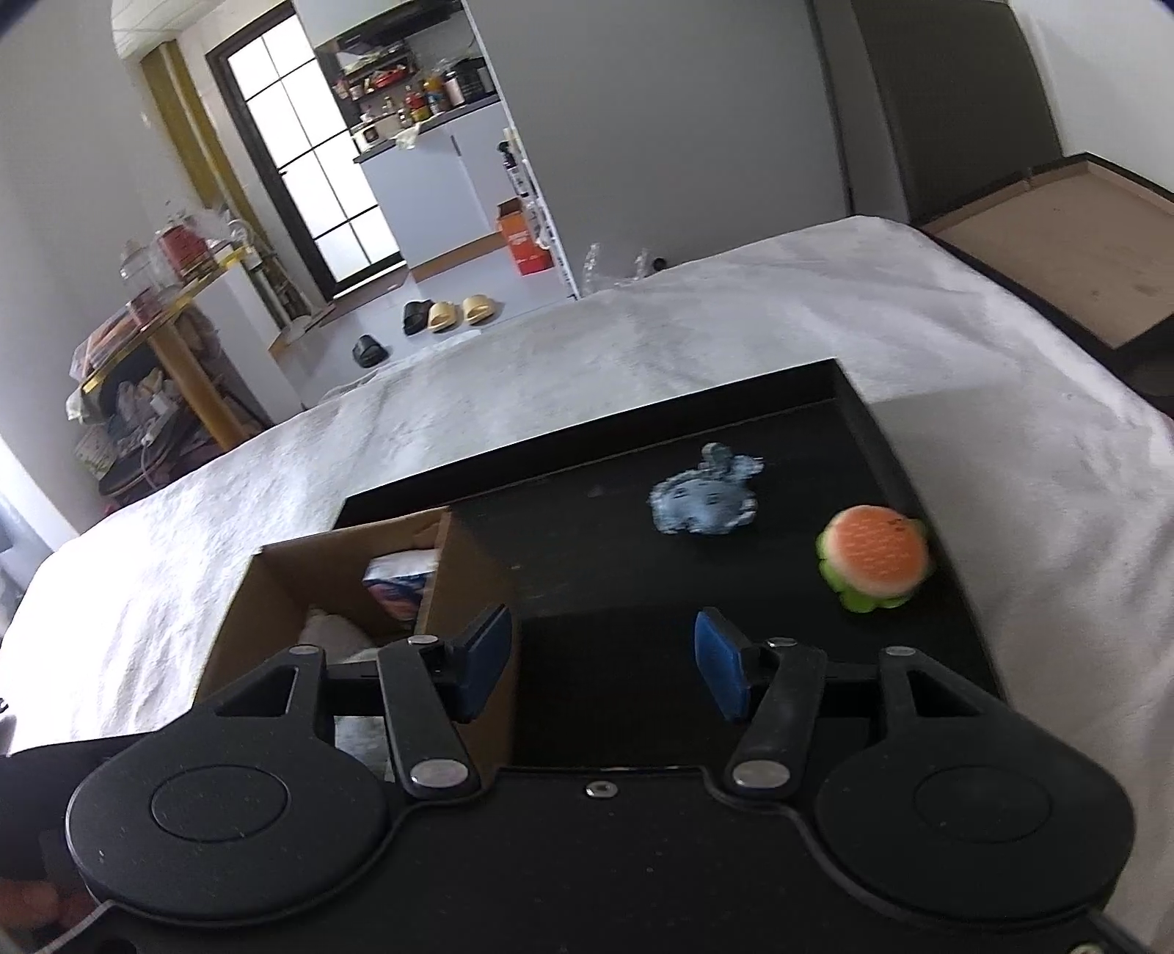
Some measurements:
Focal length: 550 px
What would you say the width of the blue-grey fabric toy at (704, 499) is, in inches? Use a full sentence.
The real-world width of the blue-grey fabric toy at (704, 499) is close to 2.4 inches.

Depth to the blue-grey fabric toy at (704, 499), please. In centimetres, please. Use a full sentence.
Along the camera's viewing axis, the blue-grey fabric toy at (704, 499) is 30.7 centimetres out.

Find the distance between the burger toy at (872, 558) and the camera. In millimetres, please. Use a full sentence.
The distance from the camera to the burger toy at (872, 558) is 234 millimetres.

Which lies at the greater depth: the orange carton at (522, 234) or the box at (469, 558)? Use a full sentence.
Comparing how far the orange carton at (522, 234) and the box at (469, 558) are from the camera, the farther is the orange carton.

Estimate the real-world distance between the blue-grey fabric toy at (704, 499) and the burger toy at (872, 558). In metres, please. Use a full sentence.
The vector from the blue-grey fabric toy at (704, 499) to the burger toy at (872, 558) has a length of 0.105 metres.

